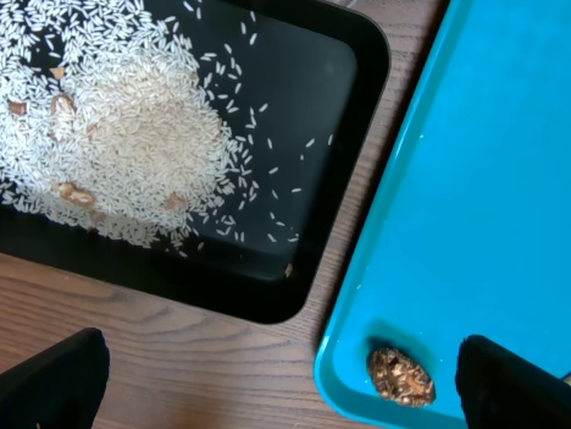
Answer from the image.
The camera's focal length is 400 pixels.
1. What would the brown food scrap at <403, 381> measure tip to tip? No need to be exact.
around 55 millimetres
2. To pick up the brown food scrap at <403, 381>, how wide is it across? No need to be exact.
around 31 millimetres
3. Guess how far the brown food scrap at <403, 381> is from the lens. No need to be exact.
around 276 millimetres
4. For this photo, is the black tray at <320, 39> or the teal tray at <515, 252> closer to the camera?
the black tray
